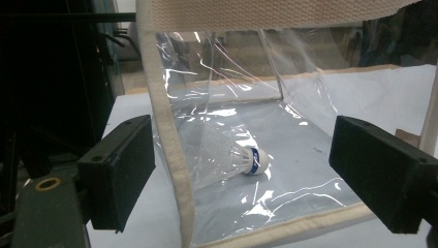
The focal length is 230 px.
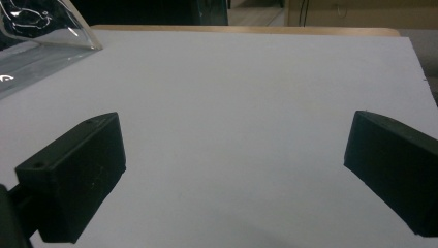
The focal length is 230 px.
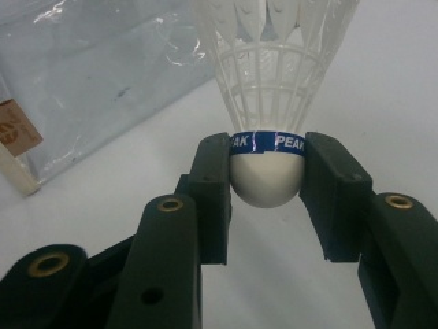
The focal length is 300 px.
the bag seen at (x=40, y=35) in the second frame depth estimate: 18.5 inches
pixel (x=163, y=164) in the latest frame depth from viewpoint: 7.7 inches
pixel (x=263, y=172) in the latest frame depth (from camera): 3.8 inches
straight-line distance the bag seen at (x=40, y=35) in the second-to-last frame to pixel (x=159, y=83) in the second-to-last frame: 14.2 inches
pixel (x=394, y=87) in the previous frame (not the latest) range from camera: 9.0 inches
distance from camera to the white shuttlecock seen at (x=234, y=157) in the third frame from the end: 9.9 inches
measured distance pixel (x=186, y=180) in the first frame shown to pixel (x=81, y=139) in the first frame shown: 55.4 inches
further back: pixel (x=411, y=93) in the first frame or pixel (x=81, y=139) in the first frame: Pixel (x=81, y=139) in the first frame
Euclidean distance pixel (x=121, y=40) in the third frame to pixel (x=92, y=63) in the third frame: 1.3 inches
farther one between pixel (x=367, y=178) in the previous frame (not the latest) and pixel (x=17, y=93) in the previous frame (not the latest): Pixel (x=17, y=93) in the previous frame (not the latest)
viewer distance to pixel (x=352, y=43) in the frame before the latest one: 12.6 inches
